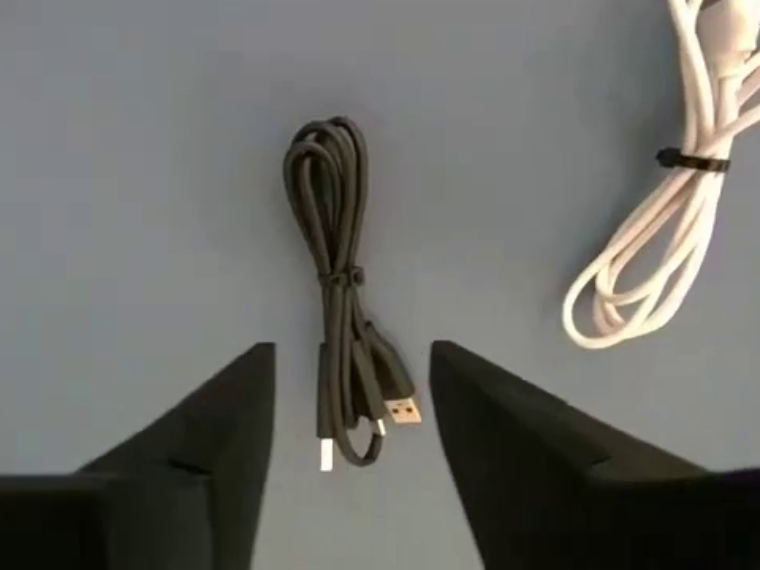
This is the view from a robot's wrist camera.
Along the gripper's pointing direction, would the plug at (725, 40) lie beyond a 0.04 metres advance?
Yes
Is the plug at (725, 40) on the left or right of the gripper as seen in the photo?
right
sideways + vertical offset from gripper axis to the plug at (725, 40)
0.097 metres right, 0.068 metres up
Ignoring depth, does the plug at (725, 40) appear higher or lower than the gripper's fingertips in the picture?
Higher
